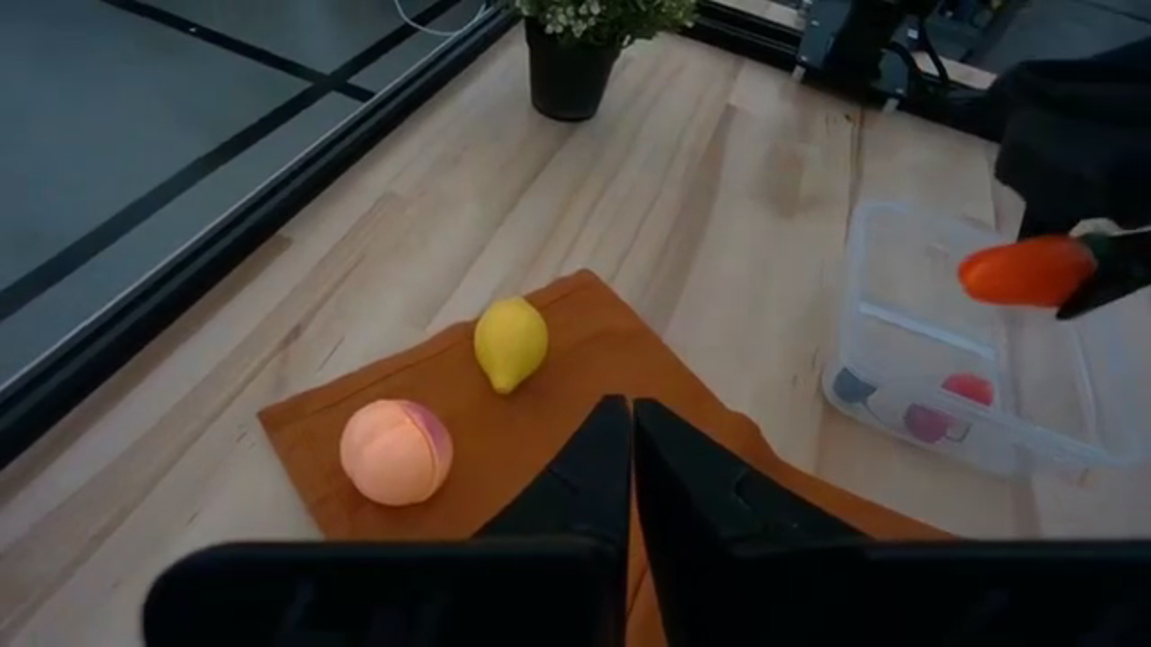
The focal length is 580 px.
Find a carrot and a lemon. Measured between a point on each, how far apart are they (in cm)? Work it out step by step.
Carrot: at (1029, 272), depth ≈ 31.3 cm
Lemon: at (509, 326), depth ≈ 33.3 cm
Offset across the image ≈ 28.6 cm
Depth offset = 33.3 − 31.3 = 2.0 cm
Total distance = √(offset across the image² + depth offset²) = √(28.6² + 2.0²) = 28.7 cm
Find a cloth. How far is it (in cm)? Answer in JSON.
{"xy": [608, 358], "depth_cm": 37.4}
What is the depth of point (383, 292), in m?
0.383
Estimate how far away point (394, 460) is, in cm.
27.2
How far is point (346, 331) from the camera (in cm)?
36.0
